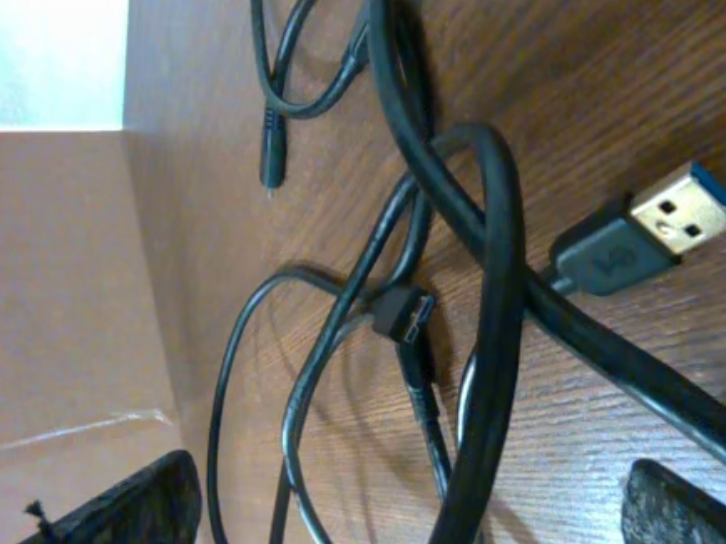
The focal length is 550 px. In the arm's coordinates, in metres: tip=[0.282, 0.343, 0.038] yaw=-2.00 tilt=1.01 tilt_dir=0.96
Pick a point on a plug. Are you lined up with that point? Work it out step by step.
Plug: at (628, 243)
Going straight down, the gripper lands at: (600, 410)
Gap right in the image ≈ 0.009 m
Gap up in the image ≈ 0.040 m
Image right, in the arm's axes = (cos(yaw), sin(yaw)) = (cos(-2.00), sin(-2.00)) = (-0.416, -0.909)
Image up, in the arm's axes = (-sin(yaw), cos(yaw)) = (0.909, -0.416)
Move = gap right × image right + gap up × image up = 0.009 × (-0.416, -0.909) + 0.040 × (0.909, -0.416) = (0.033, -0.025) m
Target = tip + move = (0.282, 0.343) + (0.033, -0.025) = (0.315, 0.318) m
Length of the move = √(0.033² + (-0.025)²) = 0.041 m
Lined up (within 0.02 m)? 0.041 ≥ 0.02, so no
